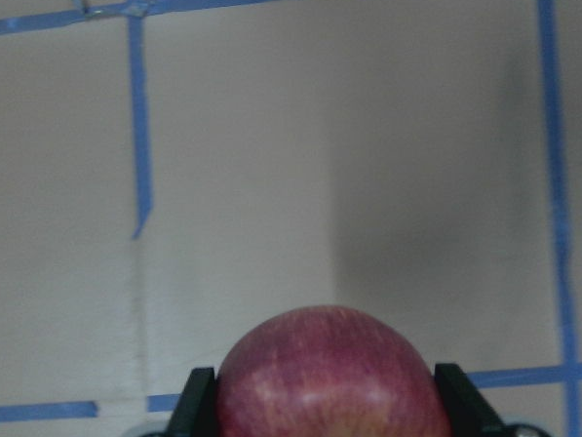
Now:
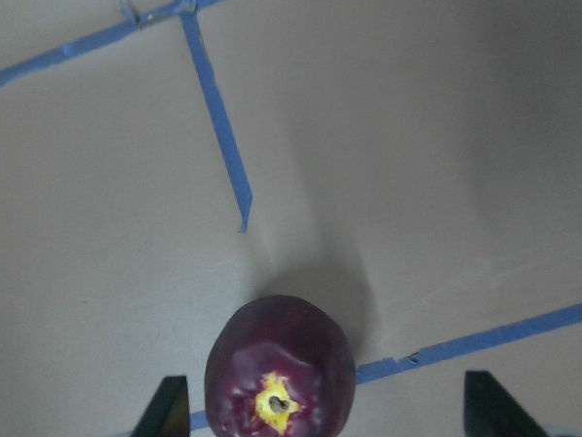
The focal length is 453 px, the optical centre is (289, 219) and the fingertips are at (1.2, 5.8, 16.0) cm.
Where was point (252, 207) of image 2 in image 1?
[149, 216]
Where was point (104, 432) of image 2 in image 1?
out of view
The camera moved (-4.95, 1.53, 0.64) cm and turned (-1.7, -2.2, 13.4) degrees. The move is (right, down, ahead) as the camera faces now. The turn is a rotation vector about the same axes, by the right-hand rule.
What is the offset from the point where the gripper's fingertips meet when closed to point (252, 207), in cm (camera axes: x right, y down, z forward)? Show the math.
Match in image 1: (149, 216)
Lens distortion: small
Corrected for the turn = (149, 216) rotated by (1.7, 2.2, -13.4) degrees = (169, 233)
Disparity in x = 169 − 252 = -83 px
Pixels from centre = 169 − 289 = -120 px
Depth = (focal length × move right − pixels from centre × move ahead) ÷ disparity = (453 × (-4.95) − (-120) × 0.64) ÷ (-83) = (-2242.35 − (-76.8)) ÷ (-83) = -2165.55 ÷ (-83) = 26.1 cm
Right of the camera = (x − centre x) × depth ÷ focal length = (252 − 289) × 26.1 ÷ 453 = -2.1 cm
Down from the camera = (y − centre y) × depth ÷ focal length = (207 − 219) × 26.1 ÷ 453 = -0.7 cm
Offset = (right, down, depth) − fingertips = (-2.1, -0.7, 26.1) − (1.2, 5.8, 16.0) = (-3.3, -6.5, 10.1) cm
Would the fingertips close on that exact spot? no
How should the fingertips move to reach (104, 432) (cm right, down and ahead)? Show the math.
Match in image 1: out of view, so can't triangulate
Estimated depth ≈ 28.0 cm
Right of the camera = (x − centre x) × depth ÷ focal length = (104 − 289) × 28.0 ÷ 453 = -11.4 cm
Down from the camera = (y − centre y) × depth ÷ focal length = (432 − 219) × 28.0 ÷ 453 = 13.2 cm
Offset = (right, down, depth) − fingertips = (-11.4, 13.2, 28.0) − (1.2, 5.8, 16.0) = (-12.6, 7.4, 12.0) cm
Would the fingertips close on that exact spot? no
